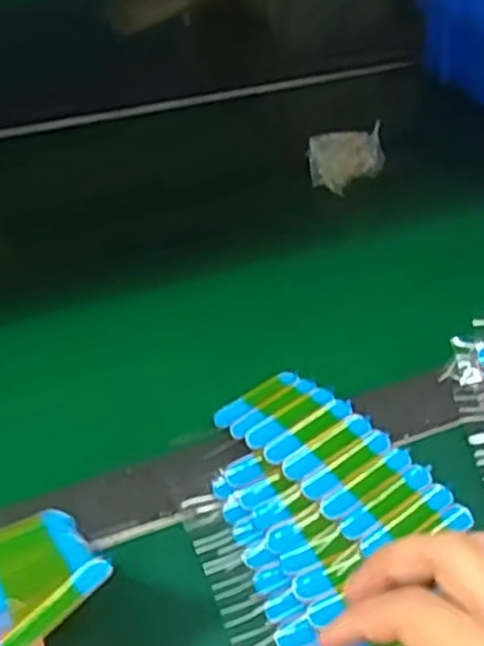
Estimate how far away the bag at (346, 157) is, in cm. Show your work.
Edges: (309, 171), (383, 152)
True size ≈ 6.3 cm
Apparent size = √((383 − 309)² + (171 − 152)²) = 76 px
Focal length ≈ 780 px
Depth = focal length × true size / apparent size = 780 × 6.3 / 76 = 64.7 cm
